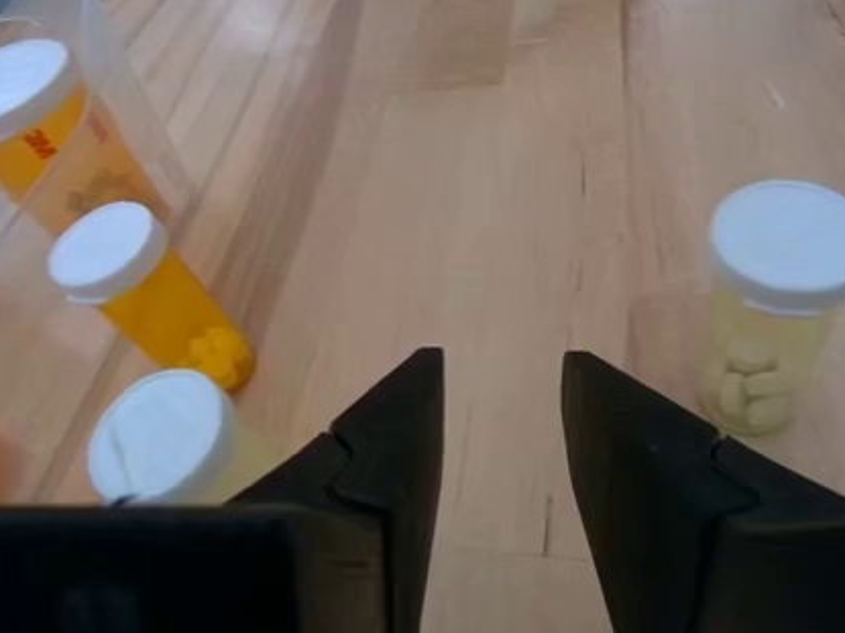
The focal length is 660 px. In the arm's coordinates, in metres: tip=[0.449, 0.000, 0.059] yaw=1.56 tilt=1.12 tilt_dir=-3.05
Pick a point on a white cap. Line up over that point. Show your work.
White cap: pixel (791, 228)
Going straight down, the gripper lands at: (553, 532)
Gap right in the image ~ 0.051 m
Gap up in the image ~ 0.024 m
Image right, in the arm's axes = (cos(yaw), sin(yaw)) = (cos(1.56), sin(1.56)) = (0.011, 1.000)
Image up, in the arm's axes = (-sin(yaw), cos(yaw)) = (-1.000, 0.011)
Move = gap right * image right + gap up * image up = 0.051 * (0.011, 1.000) + 0.024 * (-1.000, 0.011) = (-0.023, 0.051) m
Target = tip + move = (0.449, 0.000) + (-0.023, 0.051) = (0.426, 0.051) m
Distance to move = sqrt((-0.023)**2 + 0.051**2) = 0.056 m
Lined up already (within 0.02 m)? 0.056 >= 0.02, so no
